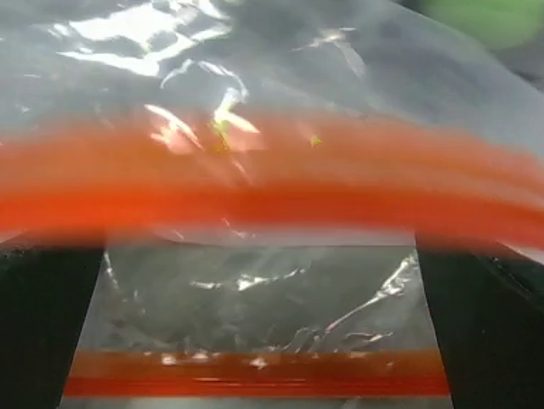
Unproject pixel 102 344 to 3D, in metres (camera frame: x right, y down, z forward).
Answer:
(-0.045, 0.037, 0.152)

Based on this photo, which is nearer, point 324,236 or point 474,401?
point 474,401

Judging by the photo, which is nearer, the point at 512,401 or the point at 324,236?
the point at 512,401

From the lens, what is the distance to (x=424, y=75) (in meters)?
0.156

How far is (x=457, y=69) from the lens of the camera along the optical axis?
15.6cm

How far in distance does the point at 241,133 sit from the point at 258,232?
2.8 cm

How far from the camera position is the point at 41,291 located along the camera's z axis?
116mm

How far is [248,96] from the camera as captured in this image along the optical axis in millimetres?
157

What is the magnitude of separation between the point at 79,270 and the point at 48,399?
29 mm

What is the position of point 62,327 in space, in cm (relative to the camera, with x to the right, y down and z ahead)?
(-4.7, 2.7, 12.8)

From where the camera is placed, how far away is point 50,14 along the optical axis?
16.2 centimetres

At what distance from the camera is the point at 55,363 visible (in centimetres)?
12.4

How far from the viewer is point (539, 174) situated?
153 millimetres

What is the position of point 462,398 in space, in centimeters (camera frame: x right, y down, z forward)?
(4.0, 4.0, 11.9)

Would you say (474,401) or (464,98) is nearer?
(474,401)

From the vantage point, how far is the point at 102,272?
15.4cm

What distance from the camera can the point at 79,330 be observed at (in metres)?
0.138

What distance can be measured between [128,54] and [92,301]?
7.1 cm

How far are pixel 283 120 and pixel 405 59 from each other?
0.039 m

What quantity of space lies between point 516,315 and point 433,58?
8.9 centimetres

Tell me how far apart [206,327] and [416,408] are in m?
0.059
